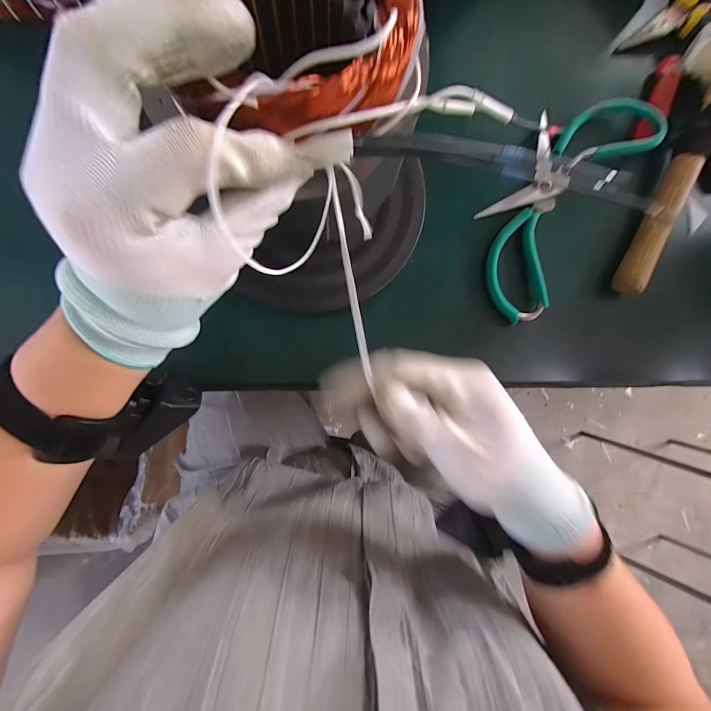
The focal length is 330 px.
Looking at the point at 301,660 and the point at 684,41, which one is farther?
the point at 684,41

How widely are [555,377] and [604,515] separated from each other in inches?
50.33

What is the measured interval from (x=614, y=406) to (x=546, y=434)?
33.1 centimetres

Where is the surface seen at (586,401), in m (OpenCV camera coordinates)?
(0.816, 0.163, 1.159)

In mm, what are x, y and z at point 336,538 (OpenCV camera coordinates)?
(-15, 145, 259)

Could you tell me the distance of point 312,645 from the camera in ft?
0.58

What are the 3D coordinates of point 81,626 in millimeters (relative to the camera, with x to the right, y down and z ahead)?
(-152, 150, 182)

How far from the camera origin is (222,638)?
0.547 feet

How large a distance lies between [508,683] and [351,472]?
9.88 inches

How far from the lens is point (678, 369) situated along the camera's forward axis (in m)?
0.32

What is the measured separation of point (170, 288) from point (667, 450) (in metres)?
1.68

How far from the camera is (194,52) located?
11.1 centimetres

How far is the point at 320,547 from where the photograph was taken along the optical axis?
0.808ft

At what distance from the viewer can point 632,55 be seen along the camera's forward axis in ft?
1.06

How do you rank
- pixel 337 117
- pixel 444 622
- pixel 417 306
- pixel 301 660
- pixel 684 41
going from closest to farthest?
pixel 337 117 → pixel 301 660 → pixel 444 622 → pixel 417 306 → pixel 684 41

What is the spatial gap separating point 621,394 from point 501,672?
137.1 cm

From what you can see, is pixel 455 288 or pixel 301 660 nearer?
pixel 301 660

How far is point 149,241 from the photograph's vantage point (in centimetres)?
13.1

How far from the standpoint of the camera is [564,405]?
113.9cm

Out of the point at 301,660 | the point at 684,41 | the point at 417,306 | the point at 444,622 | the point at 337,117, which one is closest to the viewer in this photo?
the point at 337,117

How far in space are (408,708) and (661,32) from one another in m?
0.57

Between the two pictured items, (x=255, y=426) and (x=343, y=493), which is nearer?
(x=343, y=493)

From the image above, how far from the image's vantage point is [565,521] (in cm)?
19.0
